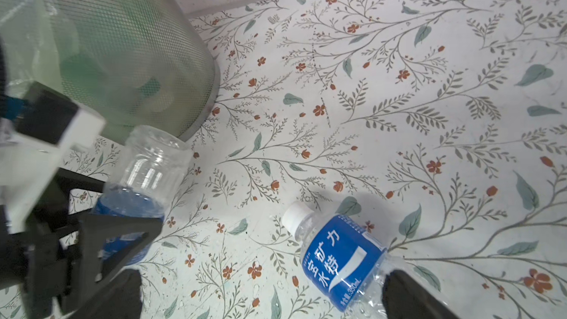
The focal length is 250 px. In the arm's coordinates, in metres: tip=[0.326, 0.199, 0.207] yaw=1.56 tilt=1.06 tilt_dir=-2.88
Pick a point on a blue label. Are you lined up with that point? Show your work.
Blue label: at (344, 252)
Where the gripper would land if lowered vertically: (337, 295)
Gap right in the image: about 0.010 m
Gap up in the image: about 0.028 m
Image right, in the arm's axes = (cos(yaw), sin(yaw)) = (cos(1.56), sin(1.56)) = (0.011, 1.000)
Image up, in the arm's axes = (-sin(yaw), cos(yaw)) = (-1.000, 0.011)
Move = gap right * image right + gap up * image up = 0.010 * (0.011, 1.000) + 0.028 * (-1.000, 0.011) = (-0.028, 0.010) m
Goal = tip + move = (0.326, 0.199) + (-0.028, 0.010) = (0.298, 0.209) m
Distance to move = sqrt((-0.028)^2 + 0.010^2) = 0.030 m
Lined up (within 0.02 m)? 0.030 >= 0.02, so no
